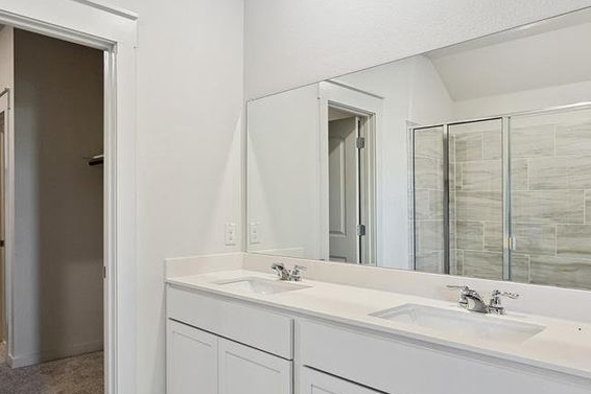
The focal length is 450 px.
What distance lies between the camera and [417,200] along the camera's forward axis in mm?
2051

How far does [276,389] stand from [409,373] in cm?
58

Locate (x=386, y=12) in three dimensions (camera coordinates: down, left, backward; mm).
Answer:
(-831, -397, -2159)

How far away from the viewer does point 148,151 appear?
2.25 meters

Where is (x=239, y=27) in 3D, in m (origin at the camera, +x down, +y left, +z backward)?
(-1.02, 0.35, -2.77)

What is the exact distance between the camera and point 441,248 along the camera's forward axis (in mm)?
1963

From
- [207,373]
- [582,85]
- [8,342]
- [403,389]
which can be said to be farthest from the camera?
[8,342]

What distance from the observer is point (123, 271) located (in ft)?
6.93

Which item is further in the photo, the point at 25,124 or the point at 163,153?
the point at 25,124

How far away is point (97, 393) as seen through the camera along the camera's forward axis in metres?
2.82

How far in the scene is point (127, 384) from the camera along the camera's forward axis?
211 cm

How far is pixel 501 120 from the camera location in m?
1.82

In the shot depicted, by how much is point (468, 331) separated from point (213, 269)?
1.35 metres

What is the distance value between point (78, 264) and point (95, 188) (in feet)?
2.20

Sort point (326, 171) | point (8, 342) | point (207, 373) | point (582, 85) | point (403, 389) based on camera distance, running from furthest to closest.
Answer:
point (8, 342)
point (326, 171)
point (207, 373)
point (582, 85)
point (403, 389)

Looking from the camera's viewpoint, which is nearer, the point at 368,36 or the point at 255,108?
the point at 368,36

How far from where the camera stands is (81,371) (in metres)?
3.20

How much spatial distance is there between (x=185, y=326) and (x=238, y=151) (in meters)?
1.08

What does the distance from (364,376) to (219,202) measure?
1.39 m

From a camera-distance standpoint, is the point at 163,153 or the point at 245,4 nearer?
the point at 163,153

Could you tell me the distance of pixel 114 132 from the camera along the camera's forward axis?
6.94 feet

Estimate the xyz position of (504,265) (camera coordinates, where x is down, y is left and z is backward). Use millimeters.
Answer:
(257, -757, -1790)

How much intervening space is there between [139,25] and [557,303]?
7.03ft
